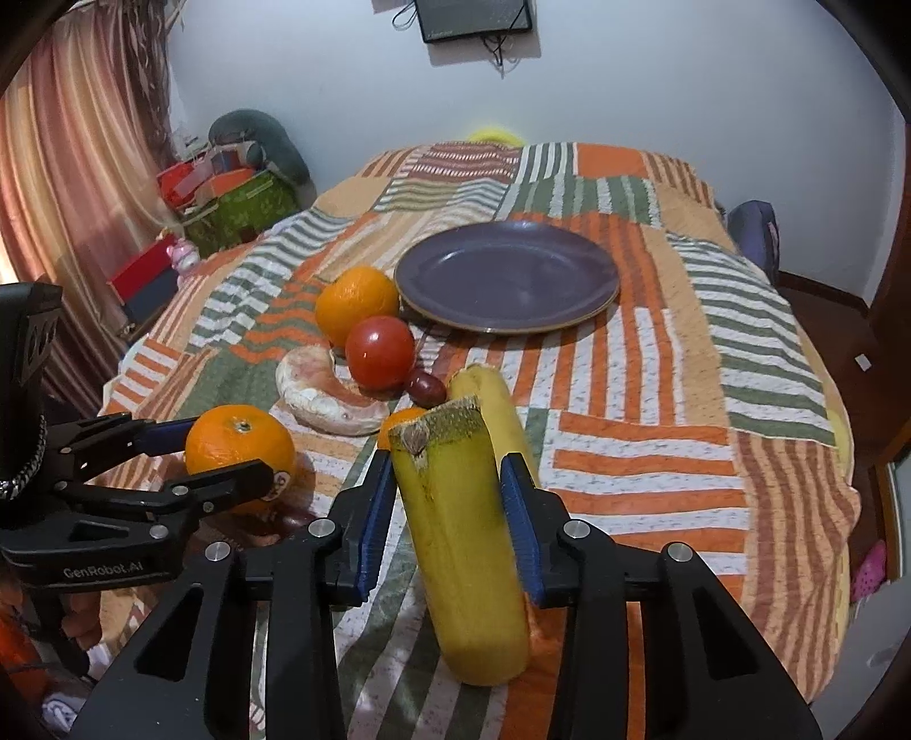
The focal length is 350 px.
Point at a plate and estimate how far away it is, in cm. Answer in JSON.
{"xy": [501, 276], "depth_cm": 29.9}
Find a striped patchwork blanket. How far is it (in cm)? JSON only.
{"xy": [688, 414], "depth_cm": 18.3}
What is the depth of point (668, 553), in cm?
6.1
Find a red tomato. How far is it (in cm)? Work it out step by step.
Pixel: (381, 342)
Edge pixels: (380, 316), (380, 390)
Size in pixels = 390 − 316 = 74 px
Real size ≈ 4.7 cm
Depth = focal length × real size / size in pixels = 350 × 4.7 / 74 = 22.2 cm
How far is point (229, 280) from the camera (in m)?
0.373
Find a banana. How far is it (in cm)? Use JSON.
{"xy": [444, 463], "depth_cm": 10.1}
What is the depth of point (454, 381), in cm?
20.0
